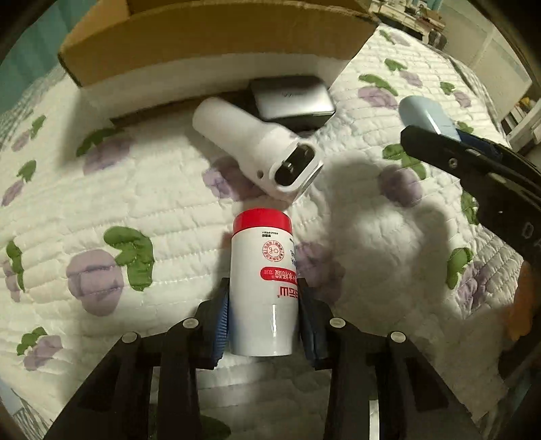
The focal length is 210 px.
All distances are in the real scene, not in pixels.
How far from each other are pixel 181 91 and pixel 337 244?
0.517 ft

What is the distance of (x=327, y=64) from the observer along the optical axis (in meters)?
0.12

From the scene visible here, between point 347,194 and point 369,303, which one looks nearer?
point 369,303

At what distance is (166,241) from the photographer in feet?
0.38

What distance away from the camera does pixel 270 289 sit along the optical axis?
89 mm

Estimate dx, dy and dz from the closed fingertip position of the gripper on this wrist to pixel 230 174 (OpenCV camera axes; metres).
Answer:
(-0.021, -0.073, 0.004)

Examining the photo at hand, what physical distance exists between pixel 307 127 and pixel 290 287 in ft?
0.42

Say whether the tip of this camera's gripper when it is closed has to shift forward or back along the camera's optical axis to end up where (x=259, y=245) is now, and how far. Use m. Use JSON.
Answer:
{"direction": "back", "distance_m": 0.033}

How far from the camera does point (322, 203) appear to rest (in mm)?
134

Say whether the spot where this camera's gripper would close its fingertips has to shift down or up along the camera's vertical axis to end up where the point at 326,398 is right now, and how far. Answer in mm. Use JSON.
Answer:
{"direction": "down", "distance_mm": 61}

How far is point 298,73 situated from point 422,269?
0.585ft

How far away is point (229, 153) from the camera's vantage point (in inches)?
5.01

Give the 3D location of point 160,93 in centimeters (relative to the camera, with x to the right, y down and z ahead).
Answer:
(-7.6, -10.3, 11.6)

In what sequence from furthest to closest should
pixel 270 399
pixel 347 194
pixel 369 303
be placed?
pixel 347 194
pixel 369 303
pixel 270 399

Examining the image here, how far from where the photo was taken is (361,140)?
14.9 cm

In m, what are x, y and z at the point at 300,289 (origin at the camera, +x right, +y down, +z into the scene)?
(0.019, 0.028, 0.100)

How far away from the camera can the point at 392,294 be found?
11.4cm

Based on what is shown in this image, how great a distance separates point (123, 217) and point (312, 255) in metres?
0.12

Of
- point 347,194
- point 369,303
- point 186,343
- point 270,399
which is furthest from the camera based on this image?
point 347,194

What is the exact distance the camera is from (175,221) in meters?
0.12

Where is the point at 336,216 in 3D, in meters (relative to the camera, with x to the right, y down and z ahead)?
(0.049, -0.010, 0.132)

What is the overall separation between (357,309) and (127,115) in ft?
0.75

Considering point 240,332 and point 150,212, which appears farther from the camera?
point 150,212

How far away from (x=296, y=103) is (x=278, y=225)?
0.10 m

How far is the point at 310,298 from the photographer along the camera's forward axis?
0.307 feet

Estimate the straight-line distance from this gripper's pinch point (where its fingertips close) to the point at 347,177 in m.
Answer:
0.10

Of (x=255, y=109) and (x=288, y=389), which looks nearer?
(x=288, y=389)
